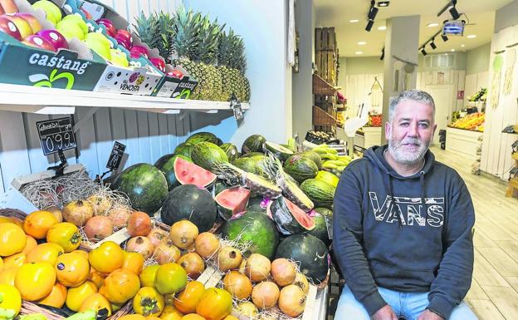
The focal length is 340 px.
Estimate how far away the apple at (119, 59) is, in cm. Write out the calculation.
Edge pixels: (111, 61), (129, 61)
True size ≈ 7.1 cm
Size in the image = 129 - 111 = 18 px
Depth = focal length · true size / size in the image = 340 · 7.1 / 18 = 134.1 cm
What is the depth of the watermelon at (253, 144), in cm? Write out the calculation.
Edge pixels: (242, 144), (263, 144)
True size ≈ 17.2 cm
Size in the image = 263 - 242 = 21 px
Depth = focal length · true size / size in the image = 340 · 17.2 / 21 = 278.5 cm
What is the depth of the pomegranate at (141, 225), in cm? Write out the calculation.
Edge pixels: (127, 224), (153, 224)
True size ≈ 10.1 cm
Size in the image = 153 - 127 = 26 px
Depth = focal length · true size / size in the image = 340 · 10.1 / 26 = 132.1 cm
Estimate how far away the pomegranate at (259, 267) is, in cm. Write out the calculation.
Edge pixels: (257, 253), (257, 282)
True size ≈ 11.2 cm
Size in the image = 282 - 253 = 29 px
Depth = focal length · true size / size in the image = 340 · 11.2 / 29 = 131.3 cm
